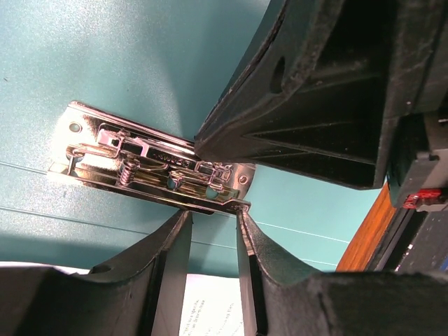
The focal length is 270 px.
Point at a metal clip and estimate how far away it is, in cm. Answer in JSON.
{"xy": [103, 150], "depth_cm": 12.9}
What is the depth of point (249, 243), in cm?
9.6
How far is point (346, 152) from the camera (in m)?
0.088
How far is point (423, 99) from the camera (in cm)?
6.2
